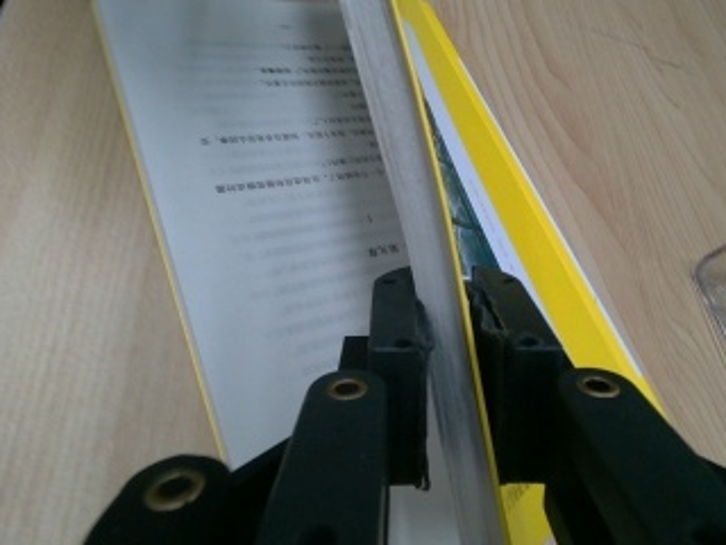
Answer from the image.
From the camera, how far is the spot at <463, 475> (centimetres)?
8.6 centimetres
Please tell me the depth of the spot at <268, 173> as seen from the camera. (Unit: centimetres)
18.3 centimetres
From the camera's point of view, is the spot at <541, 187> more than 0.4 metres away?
nope
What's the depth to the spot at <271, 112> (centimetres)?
19.7 centimetres
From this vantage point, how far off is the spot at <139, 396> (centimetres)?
13.6 centimetres
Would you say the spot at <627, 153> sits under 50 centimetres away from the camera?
yep
